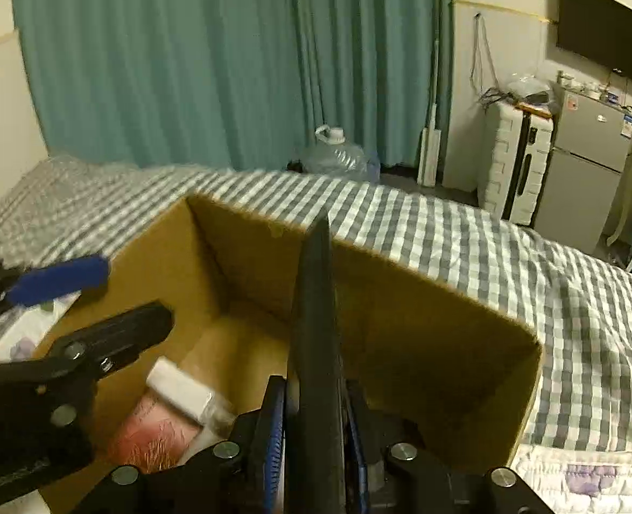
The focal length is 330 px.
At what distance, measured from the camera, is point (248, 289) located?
9.54 inches

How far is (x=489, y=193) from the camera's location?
4.616 ft

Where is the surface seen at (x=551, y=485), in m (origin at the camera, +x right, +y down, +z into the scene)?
(0.156, 0.140, 0.135)

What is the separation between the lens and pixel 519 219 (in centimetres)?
140.8

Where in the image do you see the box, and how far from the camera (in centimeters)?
[449,365], 16.4 centimeters

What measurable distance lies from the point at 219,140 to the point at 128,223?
1.14m

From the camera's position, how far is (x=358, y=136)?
2.02 meters

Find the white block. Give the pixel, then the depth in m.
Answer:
(180, 389), 0.185 m

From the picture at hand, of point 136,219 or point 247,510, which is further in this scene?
point 136,219

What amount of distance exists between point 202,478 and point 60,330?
0.15m

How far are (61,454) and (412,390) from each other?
19.6cm

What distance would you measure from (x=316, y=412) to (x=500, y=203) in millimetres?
1618

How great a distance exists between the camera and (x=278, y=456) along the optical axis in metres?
0.08

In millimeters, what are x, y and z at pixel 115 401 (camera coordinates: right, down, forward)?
(-144, 98, 189)

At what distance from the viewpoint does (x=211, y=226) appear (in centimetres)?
20.7

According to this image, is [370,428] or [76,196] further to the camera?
[76,196]

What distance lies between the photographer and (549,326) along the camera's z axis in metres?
0.23

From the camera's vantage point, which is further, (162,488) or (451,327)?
(451,327)

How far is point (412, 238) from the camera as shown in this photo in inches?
12.08
